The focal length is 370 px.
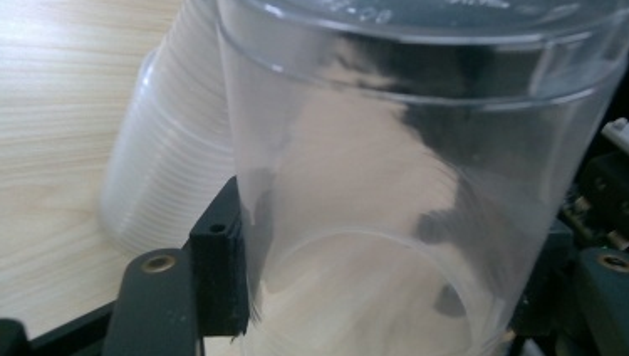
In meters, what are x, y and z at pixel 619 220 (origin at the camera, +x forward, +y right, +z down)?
(0.183, 0.160, 0.022)

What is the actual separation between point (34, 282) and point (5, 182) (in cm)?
5.6

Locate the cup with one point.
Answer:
[393, 178]

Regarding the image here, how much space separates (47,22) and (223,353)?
0.856 feet

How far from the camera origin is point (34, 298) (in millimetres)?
161

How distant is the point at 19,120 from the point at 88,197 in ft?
0.199

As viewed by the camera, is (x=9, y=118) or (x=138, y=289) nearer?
(x=138, y=289)

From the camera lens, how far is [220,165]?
0.517ft

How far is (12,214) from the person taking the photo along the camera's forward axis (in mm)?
176

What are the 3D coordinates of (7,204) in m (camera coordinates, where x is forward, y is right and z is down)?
(0.178, -0.146, 0.012)

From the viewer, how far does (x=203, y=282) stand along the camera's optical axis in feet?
0.249

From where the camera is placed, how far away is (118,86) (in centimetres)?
26.5

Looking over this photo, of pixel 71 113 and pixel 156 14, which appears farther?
pixel 156 14

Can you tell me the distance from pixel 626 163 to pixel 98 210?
28.0 centimetres

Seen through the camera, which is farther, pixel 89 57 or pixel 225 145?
pixel 89 57

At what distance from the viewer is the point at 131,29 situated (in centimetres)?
31.7

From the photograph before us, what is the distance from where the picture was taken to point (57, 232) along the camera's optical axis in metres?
0.182

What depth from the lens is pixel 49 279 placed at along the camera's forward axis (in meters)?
0.168
